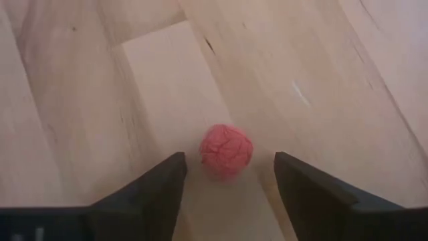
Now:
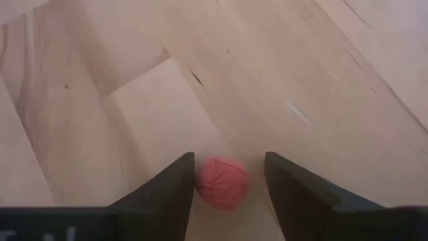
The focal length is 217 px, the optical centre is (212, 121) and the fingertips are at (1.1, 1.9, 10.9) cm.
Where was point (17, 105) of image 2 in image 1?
[17, 38]
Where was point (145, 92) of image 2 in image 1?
[156, 50]
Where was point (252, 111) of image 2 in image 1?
[259, 87]
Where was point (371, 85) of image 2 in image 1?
[370, 80]
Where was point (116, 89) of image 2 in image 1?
[126, 40]
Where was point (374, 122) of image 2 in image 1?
[368, 115]
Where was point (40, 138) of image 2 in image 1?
[37, 78]
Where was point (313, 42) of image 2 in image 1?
[324, 31]
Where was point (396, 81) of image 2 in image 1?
[393, 82]
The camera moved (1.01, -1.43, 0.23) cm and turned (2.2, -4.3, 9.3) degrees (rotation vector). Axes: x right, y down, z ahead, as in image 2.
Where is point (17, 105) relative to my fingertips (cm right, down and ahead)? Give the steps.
In image 1: (17, 38)
Lens distortion: small
Corrected for the turn = (17, 38) rotated by (-2.2, 4.3, -9.3) degrees = (37, 81)
Parallax in y = 81 - 105 = -24 px
Pixels from centre = 81 - 121 = -40 px
Depth = (focal length · move down - pixels from centre · move ahead) / parallax = (217 · (-1.43) - (-40) · 0.23) / (-24) = (-310.31 - (-9.2)) / (-24) = -301.11 / (-24) = 12.5 cm
Right of the camera ≈ -11.4 cm
Down from the camera ≈ -0.9 cm
From the fingertips = (right, down, depth) - fingertips = (-11.4, -0.9, 12.5) - (1.1, 1.9, 10.9) = (-12.5, -2.8, 1.6) cm
If I closed now, would that point be between the fingertips? no
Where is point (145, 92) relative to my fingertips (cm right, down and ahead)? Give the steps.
In image 1: (156, 50)
Lens distortion: small
Corrected for the turn = (156, 50) rotated by (-2.2, 4.3, -9.3) degrees = (164, 69)
Parallax in y = 69 - 92 = -23 px
Pixels from centre = 69 - 121 = -52 px
Depth = (focal length · move down - pixels from centre · move ahead) / parallax = (217 · (-1.43) - (-52) · 0.23) / (-23) = (-310.31 - (-11.96)) / (-23) = -298.35 / (-23) = 13.0 cm
Right of the camera = (x - centre x) · depth / focal length = (145 - 212) · 13.0 / 217 = -4.0 cm
Down from the camera = (y - centre y) · depth / focal length = (92 - 121) · 13.0 / 217 = -1.7 cm
From the fingertips = (right, down, depth) - fingertips = (-4.0, -1.7, 13.0) - (1.1, 1.9, 10.9) = (-5.1, -3.6, 2.1) cm
If I closed now, would that point be between the fingertips? no
